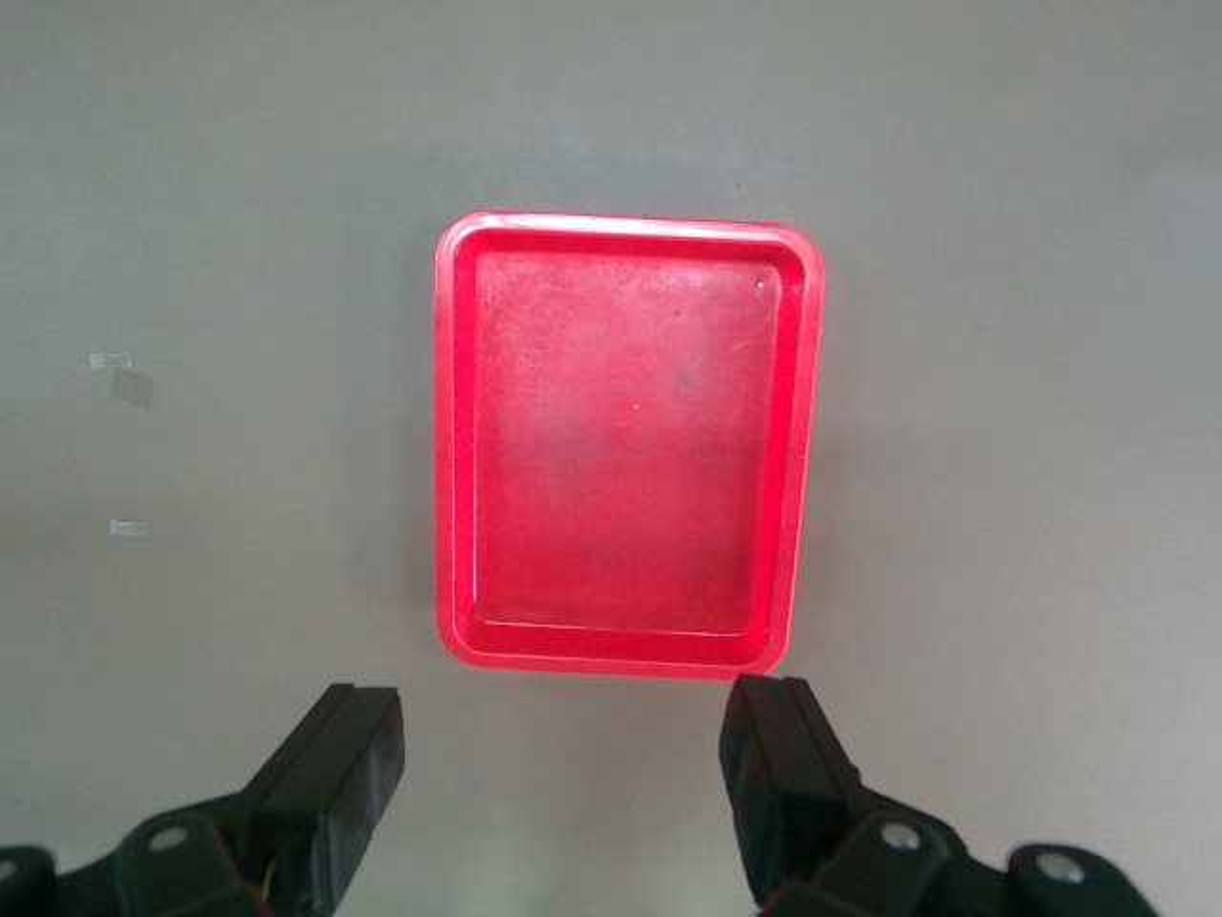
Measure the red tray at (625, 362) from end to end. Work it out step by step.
Actual span ≈ 33.1 cm
Edge pixels: (611, 672), (631, 218)
Span in the image = sqrt((631 - 611)^2 + (672 - 218)^2) = 454 px
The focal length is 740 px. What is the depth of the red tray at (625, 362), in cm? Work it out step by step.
Depth = focal length * actual span / span in the image = 740 * 33.1 / 454 = 54.0 cm
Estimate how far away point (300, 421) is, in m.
0.557
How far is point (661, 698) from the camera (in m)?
0.595
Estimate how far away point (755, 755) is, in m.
0.165
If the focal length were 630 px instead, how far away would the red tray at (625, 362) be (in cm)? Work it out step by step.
Depth = focal length * actual span / span in the image = 630 * 33.1 / 454 = 45.9 cm
